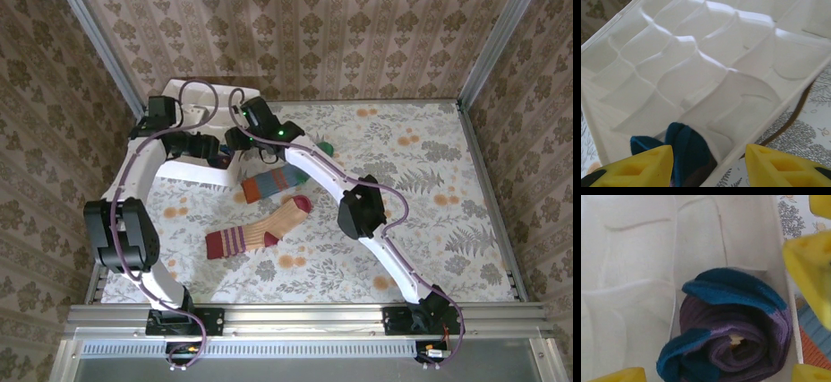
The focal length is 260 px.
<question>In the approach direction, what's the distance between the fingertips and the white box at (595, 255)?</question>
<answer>17.0 cm.</answer>
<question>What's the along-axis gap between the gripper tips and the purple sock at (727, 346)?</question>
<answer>6.9 cm.</answer>
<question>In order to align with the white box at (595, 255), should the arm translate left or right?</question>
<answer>Left.</answer>
